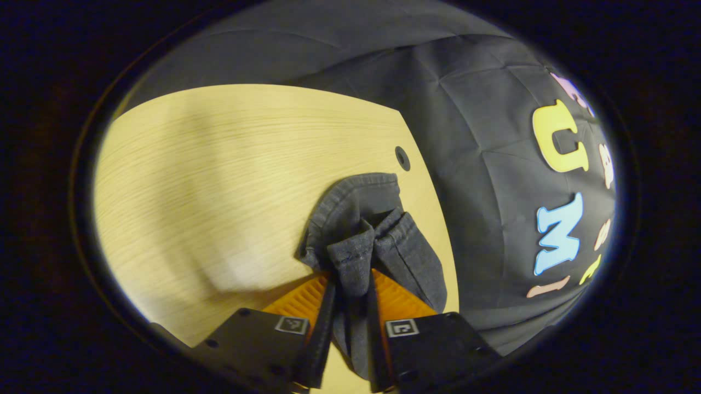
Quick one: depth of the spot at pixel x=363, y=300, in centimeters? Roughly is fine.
9 centimeters.
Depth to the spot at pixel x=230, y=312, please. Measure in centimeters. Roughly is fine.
7 centimeters.
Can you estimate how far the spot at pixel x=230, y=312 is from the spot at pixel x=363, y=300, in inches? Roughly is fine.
4 inches.
